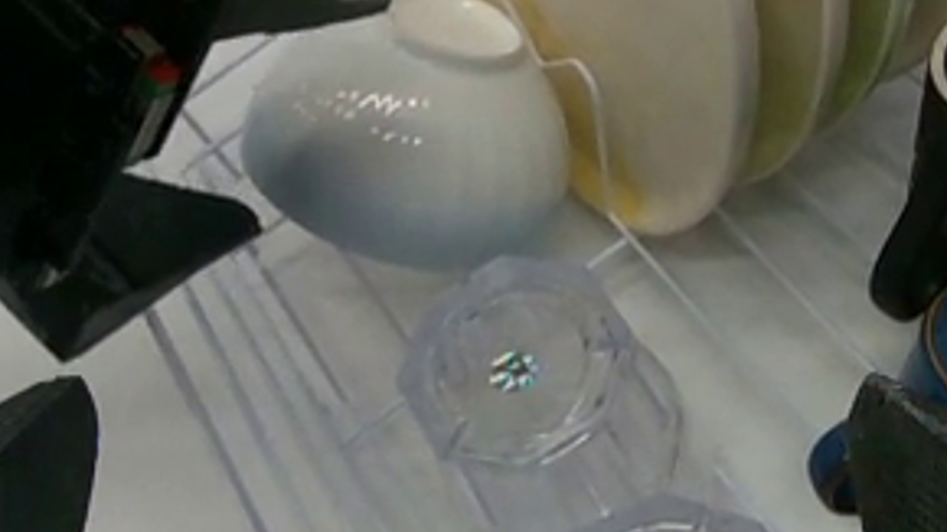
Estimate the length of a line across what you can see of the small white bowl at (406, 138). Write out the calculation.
Physical span ≈ 10.0 cm
Opposite edges: (280, 207), (541, 73)
Span in the image = √((541 − 280)² + (207 − 73)²) = 293 px
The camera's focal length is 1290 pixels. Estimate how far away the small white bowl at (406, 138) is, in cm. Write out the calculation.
Distance = focal length × physical span ÷ span in the image = 1290 × 10.0 ÷ 293 = 44.0 cm
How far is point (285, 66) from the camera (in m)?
0.45
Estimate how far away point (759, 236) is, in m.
0.48
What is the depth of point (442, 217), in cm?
42.2
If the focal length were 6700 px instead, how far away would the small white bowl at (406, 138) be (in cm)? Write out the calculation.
Distance = focal length × physical span ÷ span in the image = 6700 × 10.0 ÷ 293 = 228.7 cm
